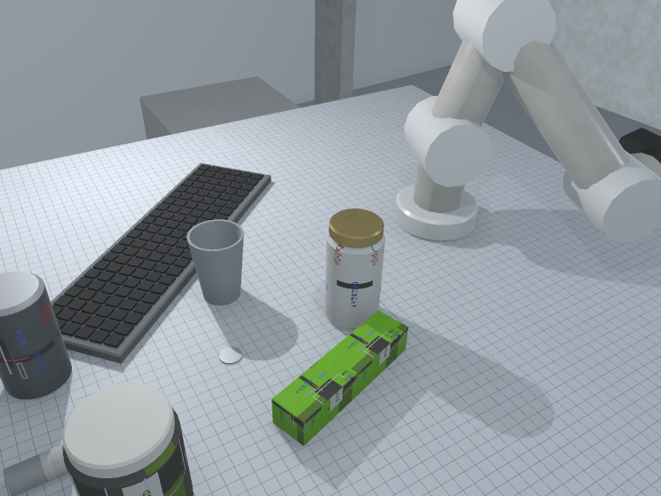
<question>The jar at <353, 266> — depth? Give it in millimetres. Number only.</question>
<answer>647</answer>
<question>How far is the box at <338, 377> from me, looking through this camera? Give it in millimetres. Number only.</question>
<answer>598</answer>
<question>Find the distance between the coin at <230, 355> and the camera. Give it in millimetres. Number only.</question>
<answer>668</answer>
<question>Depth estimate for the surface at <179, 272>, please. Give it in millimetres. Number only.</question>
<answer>765</answer>
<question>If you measured from the camera, would the surface at <44, 464> or the cup at <217, 263> be closer?</question>
<answer>surface at <44, 464></answer>
<question>Is it the surface at <417, 323> or the surface at <93, 230> that's closer to the camera?</question>
<answer>surface at <417, 323></answer>
<question>Camera-to-surface at <40, 420> range? Give it in millimetres. Number only.</question>
<answer>594</answer>
